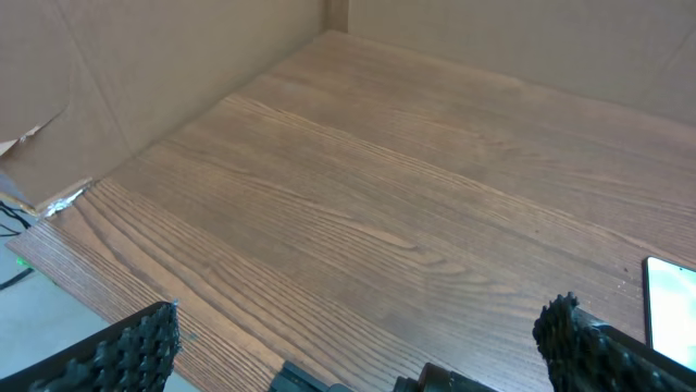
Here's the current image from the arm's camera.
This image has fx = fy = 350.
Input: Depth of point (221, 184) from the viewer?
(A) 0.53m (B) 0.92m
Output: (A)
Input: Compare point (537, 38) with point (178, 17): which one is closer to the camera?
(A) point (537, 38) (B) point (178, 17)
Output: (B)
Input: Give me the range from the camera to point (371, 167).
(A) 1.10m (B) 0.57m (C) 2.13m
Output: (B)
